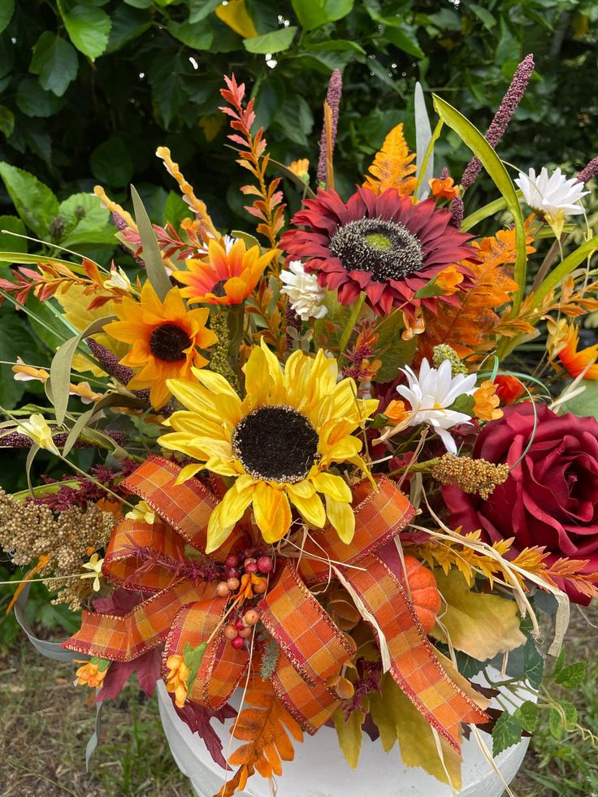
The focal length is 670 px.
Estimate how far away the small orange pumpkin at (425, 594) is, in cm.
47.1
